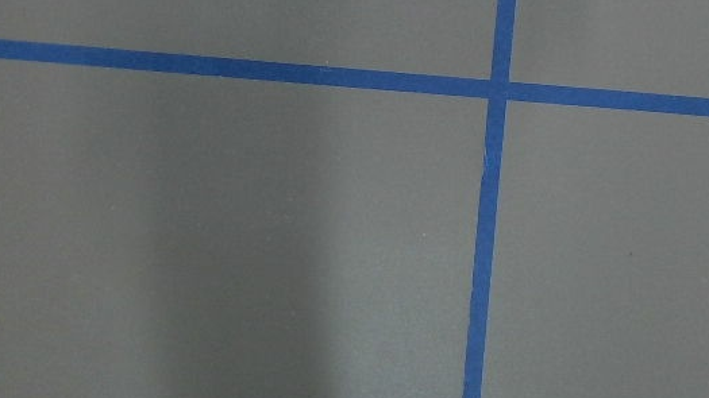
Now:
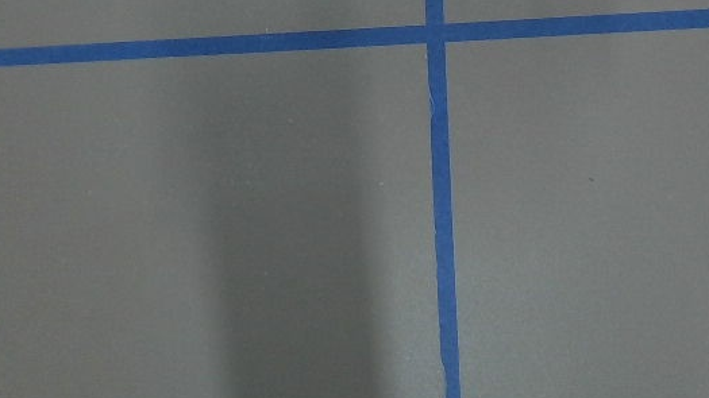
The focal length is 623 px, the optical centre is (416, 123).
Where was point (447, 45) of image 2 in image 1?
[509, 103]
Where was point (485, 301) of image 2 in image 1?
[512, 363]
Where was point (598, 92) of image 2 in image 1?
[650, 169]
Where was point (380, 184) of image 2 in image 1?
[422, 235]
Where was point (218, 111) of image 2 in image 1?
[265, 140]
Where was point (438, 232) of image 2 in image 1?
[474, 290]
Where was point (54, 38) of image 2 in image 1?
[98, 41]
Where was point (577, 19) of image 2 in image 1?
[639, 95]
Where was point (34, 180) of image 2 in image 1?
[55, 188]
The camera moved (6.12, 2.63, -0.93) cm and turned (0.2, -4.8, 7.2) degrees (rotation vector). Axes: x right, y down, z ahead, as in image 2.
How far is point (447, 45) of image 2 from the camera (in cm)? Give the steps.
Same point in image 1: (509, 103)
Lens distortion: small
Without the rotation = (509, 103) rotated by (-0.2, 4.8, -7.2) degrees = (560, 90)
Disparity in x = 560 - 447 = 113 px
Pixels from centre = 560 - 416 = 144 px
Depth = (focal length * move right - pixels from centre * move ahead) / disparity = (623 * 6.12 - 144 * (-0.93)) / 113 = (3812.76 - (-133.92)) / 113 = 3946.68 / 113 = 34.9 cm
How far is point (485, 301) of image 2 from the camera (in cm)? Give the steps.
Same point in image 1: (512, 363)
Lens distortion: small
Without the rotation = (512, 363) rotated by (-0.2, 4.8, -7.2) degrees = (597, 352)
Disparity in x = 597 - 485 = 112 px
Pixels from centre = 597 - 416 = 181 px
Depth = (focal length * move right - pixels from centre * move ahead) / disparity = (623 * 6.12 - 181 * (-0.93)) / 112 = (3812.76 - (-168.33)) / 112 = 3981.09 / 112 = 35.5 cm
